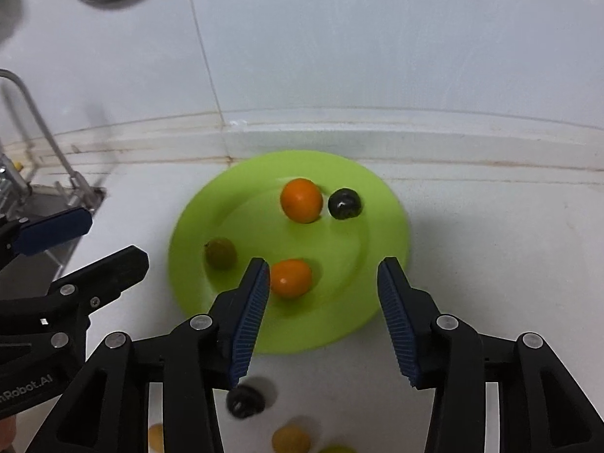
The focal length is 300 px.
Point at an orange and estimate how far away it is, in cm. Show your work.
Position in the image: (301, 204)
Edges: (301, 178), (301, 223)
Span in pixels = 223 − 178 = 45 px
Physical span ≈ 3.9 cm
Depth = focal length × physical span ÷ span in pixels = 300 × 3.9 ÷ 45 = 26.0 cm
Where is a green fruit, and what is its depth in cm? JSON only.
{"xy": [220, 250], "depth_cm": 24.0}
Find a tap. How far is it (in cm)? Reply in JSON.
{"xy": [89, 197], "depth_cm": 33.3}
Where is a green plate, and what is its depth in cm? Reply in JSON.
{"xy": [239, 206], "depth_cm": 30.1}
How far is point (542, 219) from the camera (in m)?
0.263
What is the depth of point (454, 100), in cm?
29.5
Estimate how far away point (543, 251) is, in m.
0.236
